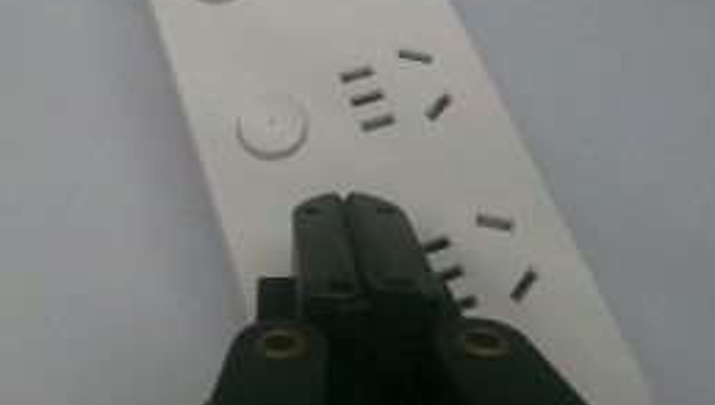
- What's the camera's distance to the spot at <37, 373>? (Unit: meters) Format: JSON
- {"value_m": 0.132}
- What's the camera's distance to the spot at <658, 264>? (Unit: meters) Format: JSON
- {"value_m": 0.163}
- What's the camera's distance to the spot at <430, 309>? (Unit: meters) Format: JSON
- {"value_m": 0.076}
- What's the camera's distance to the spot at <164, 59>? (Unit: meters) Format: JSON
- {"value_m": 0.135}
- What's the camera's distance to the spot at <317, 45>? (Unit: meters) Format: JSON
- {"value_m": 0.135}
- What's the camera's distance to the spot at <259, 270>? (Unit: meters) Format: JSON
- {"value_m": 0.098}
